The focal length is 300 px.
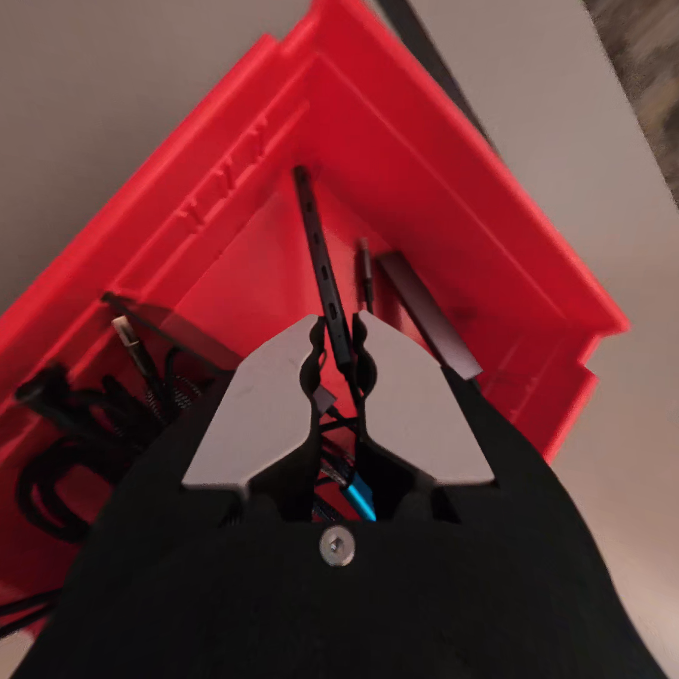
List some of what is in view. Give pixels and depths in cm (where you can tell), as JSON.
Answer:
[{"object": "tangled cables", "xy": [72, 424]}, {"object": "red bin", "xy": [429, 179], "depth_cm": 15.4}, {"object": "slim black hub", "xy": [317, 245], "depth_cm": 14.3}]

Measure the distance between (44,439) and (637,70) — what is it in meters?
2.103

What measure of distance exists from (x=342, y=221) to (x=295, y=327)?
0.130 metres

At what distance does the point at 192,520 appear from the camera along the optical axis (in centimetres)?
5.8

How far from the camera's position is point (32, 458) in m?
0.154

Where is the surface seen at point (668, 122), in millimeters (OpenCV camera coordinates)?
(1435, -949, 1283)

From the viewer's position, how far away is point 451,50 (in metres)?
0.232

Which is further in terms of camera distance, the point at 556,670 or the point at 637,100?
the point at 637,100

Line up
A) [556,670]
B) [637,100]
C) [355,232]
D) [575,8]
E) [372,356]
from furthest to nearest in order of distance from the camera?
[637,100] → [575,8] → [355,232] → [372,356] → [556,670]

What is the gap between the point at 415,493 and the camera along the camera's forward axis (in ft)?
0.203

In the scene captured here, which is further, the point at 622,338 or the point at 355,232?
the point at 622,338

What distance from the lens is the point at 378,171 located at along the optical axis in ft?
0.558

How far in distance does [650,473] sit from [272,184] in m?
0.528

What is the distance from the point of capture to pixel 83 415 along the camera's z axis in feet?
0.425

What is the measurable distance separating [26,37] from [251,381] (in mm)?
243

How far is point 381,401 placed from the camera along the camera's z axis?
0.275ft

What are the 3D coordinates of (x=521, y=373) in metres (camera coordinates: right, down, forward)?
(0.113, 0.021, 0.186)

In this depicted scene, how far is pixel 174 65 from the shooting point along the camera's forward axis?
7.29 inches
